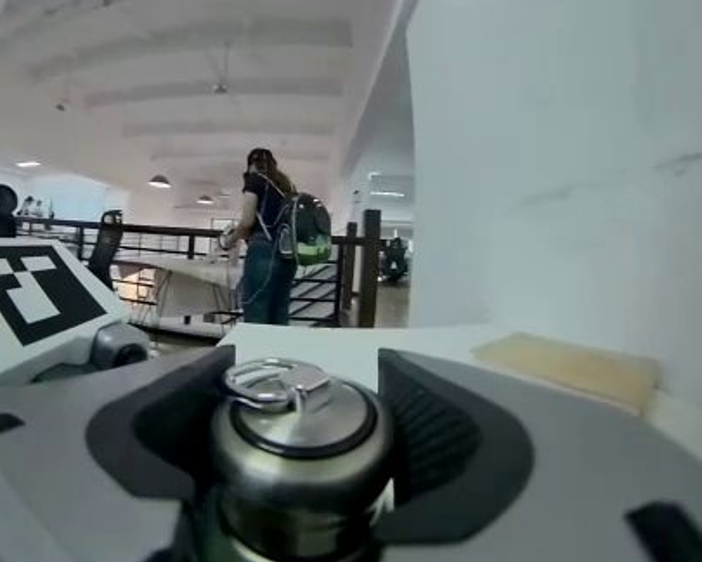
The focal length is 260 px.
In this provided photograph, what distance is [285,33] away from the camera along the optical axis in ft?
7.667

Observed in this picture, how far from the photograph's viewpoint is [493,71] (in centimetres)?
53.6

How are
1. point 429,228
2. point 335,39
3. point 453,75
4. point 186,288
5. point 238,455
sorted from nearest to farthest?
1. point 238,455
2. point 453,75
3. point 429,228
4. point 186,288
5. point 335,39

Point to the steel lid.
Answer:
(295,429)

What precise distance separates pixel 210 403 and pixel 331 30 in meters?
3.935

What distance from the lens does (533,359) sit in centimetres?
31.1

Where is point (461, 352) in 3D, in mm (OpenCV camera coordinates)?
(195, 130, 465)

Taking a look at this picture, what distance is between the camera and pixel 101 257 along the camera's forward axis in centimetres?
187.9

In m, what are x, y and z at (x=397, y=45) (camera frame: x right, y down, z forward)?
(0.355, -1.425, 1.240)

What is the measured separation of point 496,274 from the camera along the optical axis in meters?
0.654

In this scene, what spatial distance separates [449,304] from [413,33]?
1303mm

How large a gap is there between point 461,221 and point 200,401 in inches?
34.25

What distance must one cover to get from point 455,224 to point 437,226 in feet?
0.434

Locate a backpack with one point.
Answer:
(311, 229)

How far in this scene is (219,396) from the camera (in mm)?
80

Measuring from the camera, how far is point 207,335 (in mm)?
2448

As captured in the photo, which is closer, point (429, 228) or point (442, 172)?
point (442, 172)

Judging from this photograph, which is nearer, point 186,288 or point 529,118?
point 529,118

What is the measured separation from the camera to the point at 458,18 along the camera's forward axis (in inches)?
23.51
